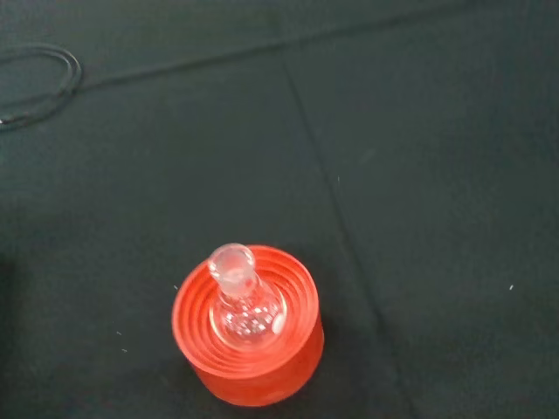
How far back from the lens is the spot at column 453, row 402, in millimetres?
338 millimetres
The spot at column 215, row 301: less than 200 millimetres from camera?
no
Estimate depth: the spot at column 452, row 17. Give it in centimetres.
60.8 centimetres
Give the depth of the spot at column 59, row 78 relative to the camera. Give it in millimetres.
611 millimetres
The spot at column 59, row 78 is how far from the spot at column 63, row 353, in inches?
13.8 inches
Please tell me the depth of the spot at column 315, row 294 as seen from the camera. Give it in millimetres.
338 millimetres
